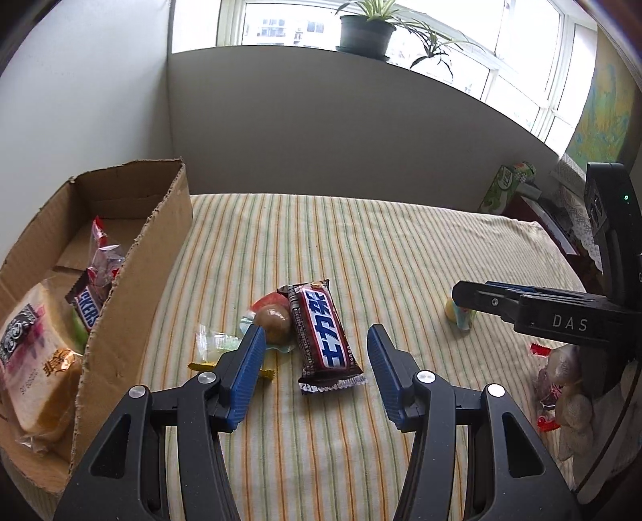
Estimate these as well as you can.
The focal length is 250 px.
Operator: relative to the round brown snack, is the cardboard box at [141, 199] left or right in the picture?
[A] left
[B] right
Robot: A
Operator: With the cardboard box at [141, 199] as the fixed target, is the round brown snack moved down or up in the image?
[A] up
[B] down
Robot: A
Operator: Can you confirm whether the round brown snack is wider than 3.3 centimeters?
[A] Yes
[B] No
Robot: B
